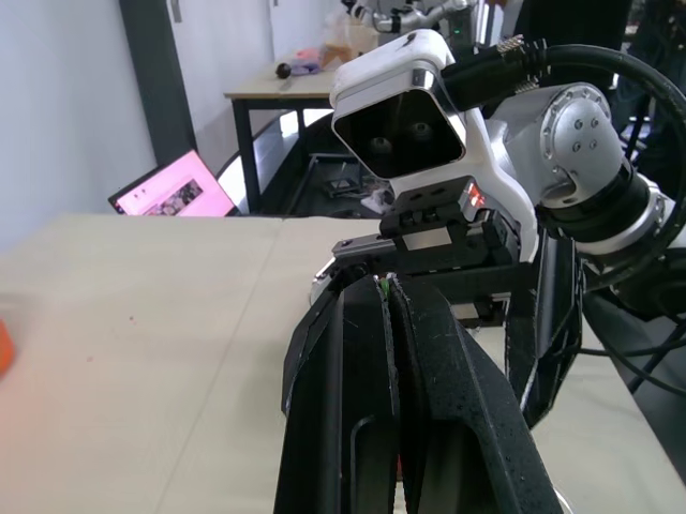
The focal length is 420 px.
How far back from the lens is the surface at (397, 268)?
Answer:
Depth: 17.5 centimeters.
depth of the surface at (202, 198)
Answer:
99.7 centimeters from the camera.
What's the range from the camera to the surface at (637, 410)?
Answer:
Roughly 36.3 centimeters.
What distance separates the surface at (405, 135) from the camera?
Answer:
I'd say 15.8 centimeters.
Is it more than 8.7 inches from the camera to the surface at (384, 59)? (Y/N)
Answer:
N
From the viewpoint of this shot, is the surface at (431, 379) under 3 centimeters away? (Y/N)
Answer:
N
